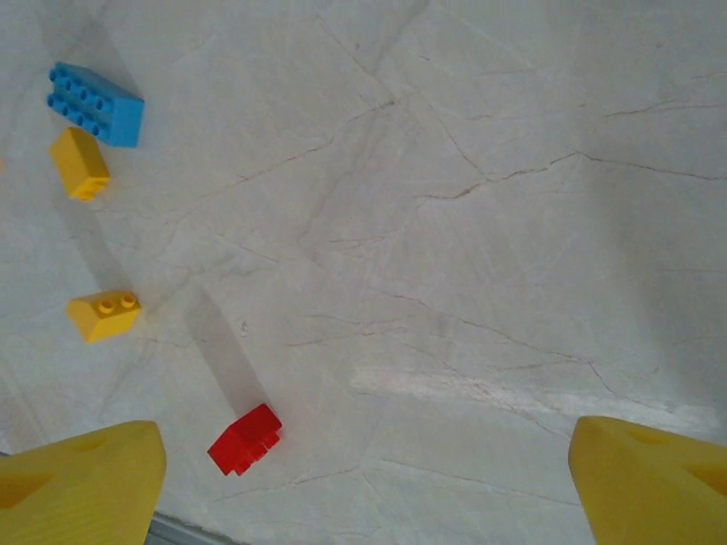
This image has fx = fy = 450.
1. Which side, right or left, should the arm veer to deliberately nudge the yellow lego near 74,152?
1: right
2: left
2
2. Select false or true: in the wrist camera view, the gripper is to the left of the blue lego near 84,97.
1: false
2: true
1
3. Should a planner that only sees the right half of the picture be able to grasp the yellow lego near 74,152?
1: no
2: yes
1
